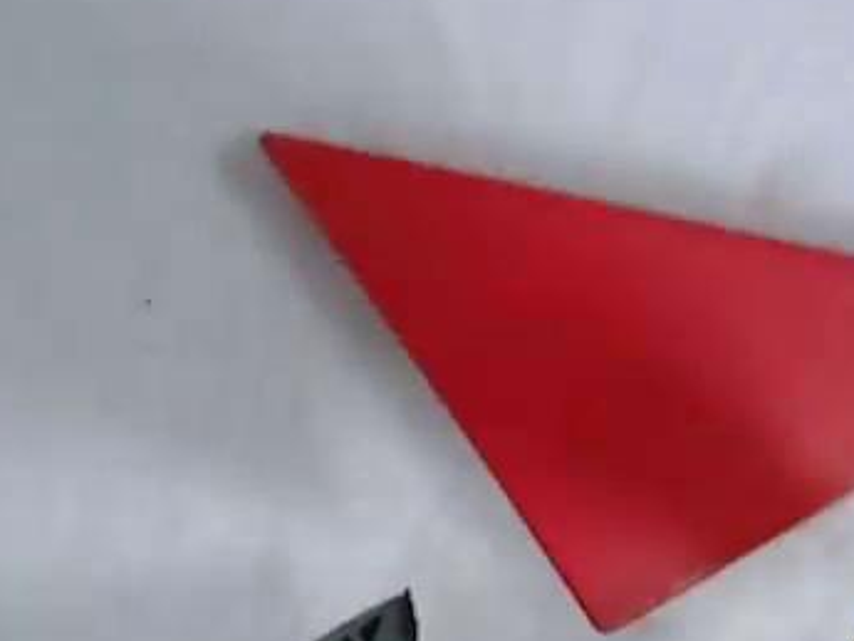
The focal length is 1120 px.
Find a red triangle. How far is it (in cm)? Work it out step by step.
Position in the image: (672, 387)
Edges: (604, 628), (691, 224)
Span in the image = √((691 - 604)² + (628 - 224)²) = 413 px
Actual span ≈ 4.7 cm
Distance = focal length · actual span / span in the image = 1120 · 4.7 / 413 = 12.7 cm
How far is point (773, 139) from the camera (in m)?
0.123
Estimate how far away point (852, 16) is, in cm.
11.9
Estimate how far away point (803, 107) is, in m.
0.122
